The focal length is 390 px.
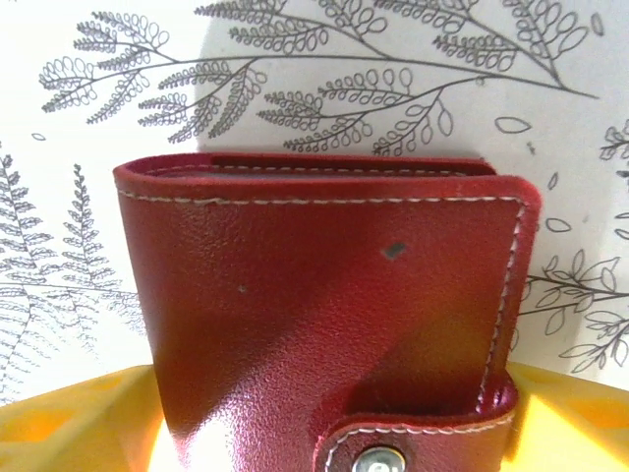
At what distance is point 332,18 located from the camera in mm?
70

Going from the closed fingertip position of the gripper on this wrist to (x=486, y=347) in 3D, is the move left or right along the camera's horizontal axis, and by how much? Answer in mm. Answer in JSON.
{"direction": "right", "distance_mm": 30}

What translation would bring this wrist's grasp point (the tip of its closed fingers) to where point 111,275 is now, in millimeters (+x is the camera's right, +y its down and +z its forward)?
(-54, -25, 5)

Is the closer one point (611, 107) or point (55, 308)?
point (611, 107)

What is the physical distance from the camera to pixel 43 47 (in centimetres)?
7.9

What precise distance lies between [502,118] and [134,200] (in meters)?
0.069

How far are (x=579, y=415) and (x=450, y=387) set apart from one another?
0.021 metres

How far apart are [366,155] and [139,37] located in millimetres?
51

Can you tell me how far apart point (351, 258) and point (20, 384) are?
120mm

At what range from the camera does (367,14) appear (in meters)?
0.069

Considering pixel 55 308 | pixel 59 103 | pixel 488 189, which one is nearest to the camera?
pixel 488 189

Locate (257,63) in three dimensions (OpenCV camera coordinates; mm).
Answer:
(-12, -34, 75)

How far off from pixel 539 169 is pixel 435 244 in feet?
0.104

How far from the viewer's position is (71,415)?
0.224 ft

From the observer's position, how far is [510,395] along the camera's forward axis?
0.250 feet

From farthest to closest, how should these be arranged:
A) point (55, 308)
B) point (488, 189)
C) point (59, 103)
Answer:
1. point (55, 308)
2. point (59, 103)
3. point (488, 189)

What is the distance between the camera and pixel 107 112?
0.270ft

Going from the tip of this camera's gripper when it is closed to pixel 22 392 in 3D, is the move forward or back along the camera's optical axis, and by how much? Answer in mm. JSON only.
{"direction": "forward", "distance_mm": 26}

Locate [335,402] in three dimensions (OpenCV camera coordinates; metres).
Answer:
(0.003, 0.031, 0.072)

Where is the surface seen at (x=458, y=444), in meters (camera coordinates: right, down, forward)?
(0.026, 0.038, 0.070)

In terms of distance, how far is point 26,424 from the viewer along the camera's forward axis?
0.070 metres

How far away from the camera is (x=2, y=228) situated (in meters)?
0.097

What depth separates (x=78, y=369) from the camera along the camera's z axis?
0.112 meters

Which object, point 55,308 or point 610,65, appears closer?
point 610,65

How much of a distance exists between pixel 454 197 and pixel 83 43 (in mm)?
79

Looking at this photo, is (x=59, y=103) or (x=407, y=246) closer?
(x=407, y=246)

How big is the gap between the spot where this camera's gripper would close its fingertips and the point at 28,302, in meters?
0.084
